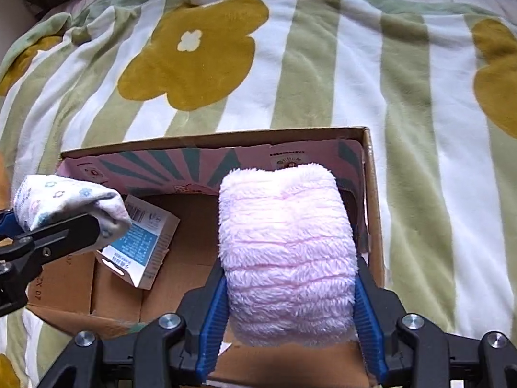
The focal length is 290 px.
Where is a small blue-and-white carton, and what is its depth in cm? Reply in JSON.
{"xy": [140, 248], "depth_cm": 27.0}
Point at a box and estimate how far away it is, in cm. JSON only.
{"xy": [372, 200], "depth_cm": 17.7}
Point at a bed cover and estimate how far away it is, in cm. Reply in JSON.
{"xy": [480, 152], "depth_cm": 29.0}
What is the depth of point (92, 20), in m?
0.480
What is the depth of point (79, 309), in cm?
25.1
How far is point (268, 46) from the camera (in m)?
0.386
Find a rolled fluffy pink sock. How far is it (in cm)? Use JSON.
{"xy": [288, 252], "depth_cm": 10.3}
